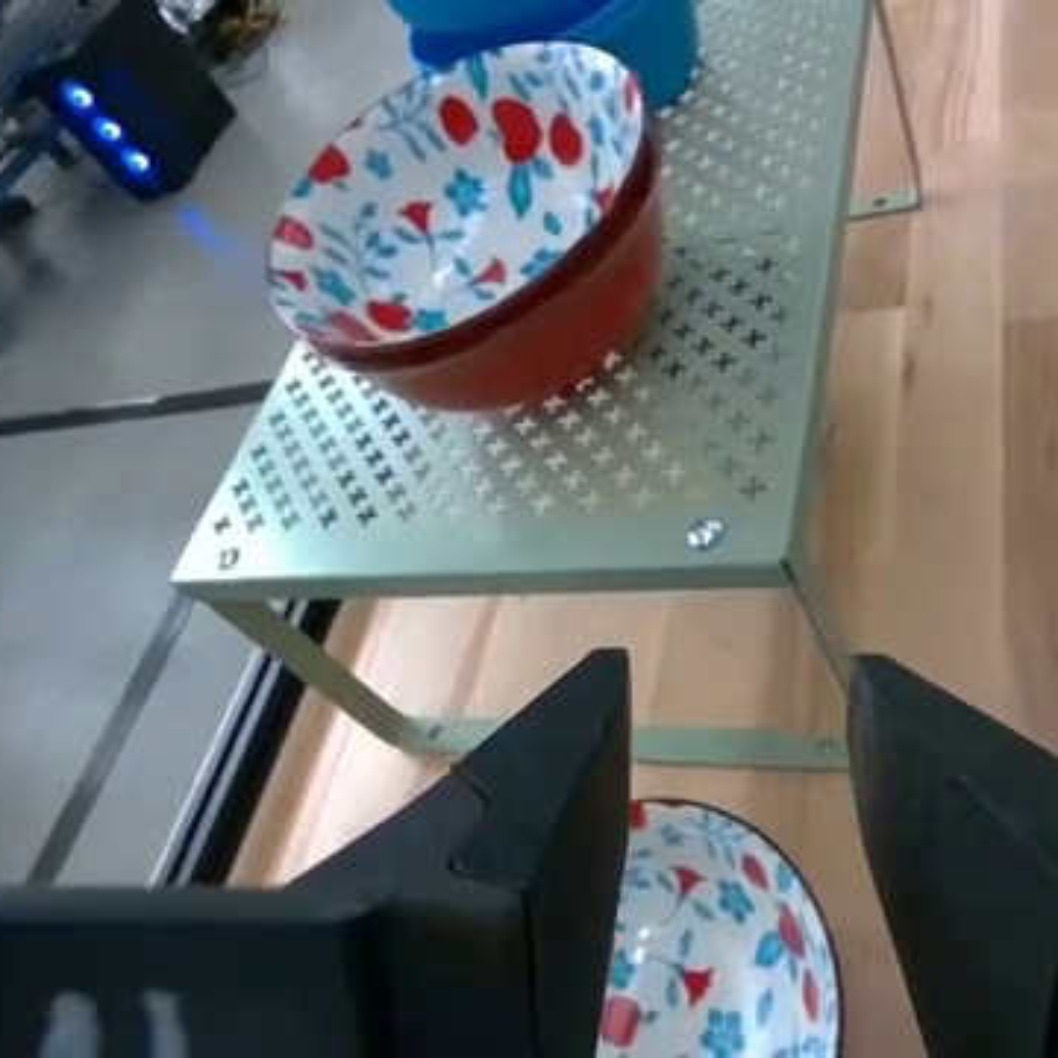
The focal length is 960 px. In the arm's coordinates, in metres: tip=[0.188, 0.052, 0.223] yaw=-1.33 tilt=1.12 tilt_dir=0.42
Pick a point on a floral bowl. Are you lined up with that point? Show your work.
Floral bowl: pixel (706, 941)
Going straight down, the gripper lands: below the image
Offset right in the image ≈ -0.076 m
Offset up in the image ≈ 0.048 m
Image right, in the arm's axes = (cos(yaw), sin(yaw)) = (cos(-1.33), sin(-1.33)) = (0.238, -0.971)
Image up, in the arm's axes = (-sin(yaw), cos(yaw)) = (0.971, 0.238)
Move = offset right · image right + offset up · image up = -0.076 · (0.238, -0.971) + 0.048 · (0.971, 0.238) = (0.029, 0.085) m
Target = tip + move = (0.188, 0.052) + (0.029, 0.085) = (0.217, 0.137) m
Length of the move = √(0.029² + 0.085²) = 0.090 m
Lined up (within 0.02 m)? 0.090 ≥ 0.02, so no
